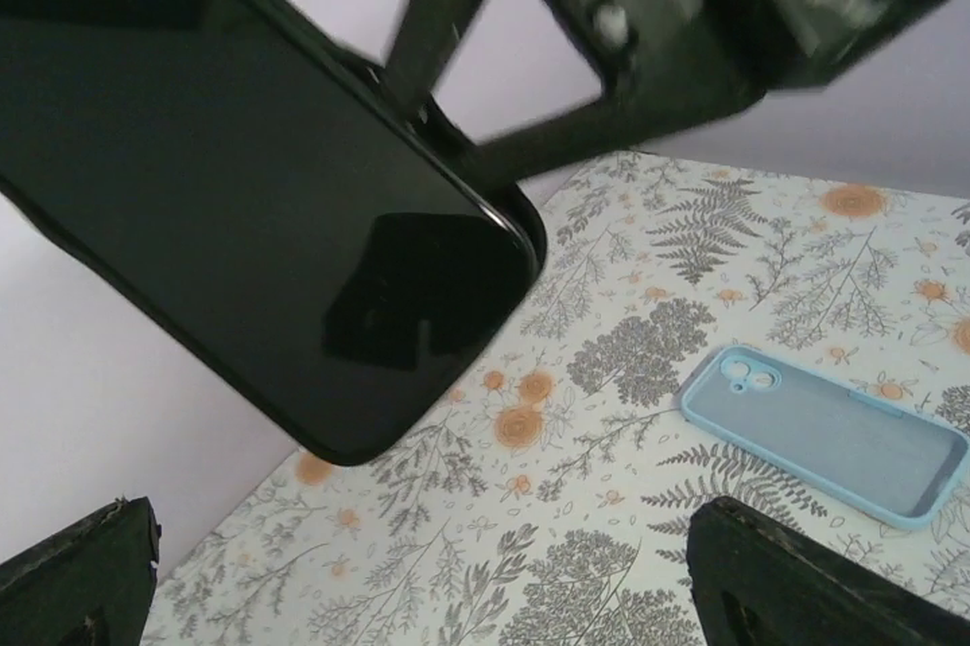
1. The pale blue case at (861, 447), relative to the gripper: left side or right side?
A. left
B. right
B
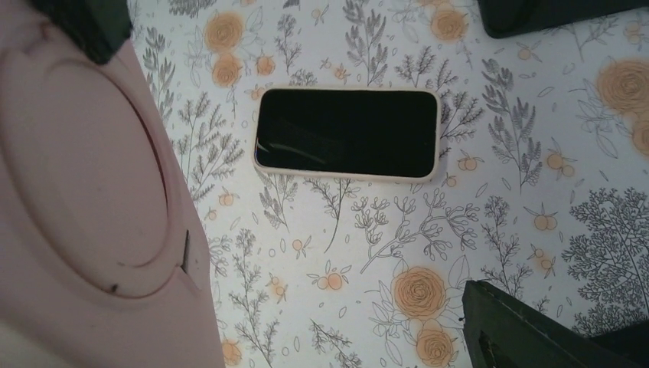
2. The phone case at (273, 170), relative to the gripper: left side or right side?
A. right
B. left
B
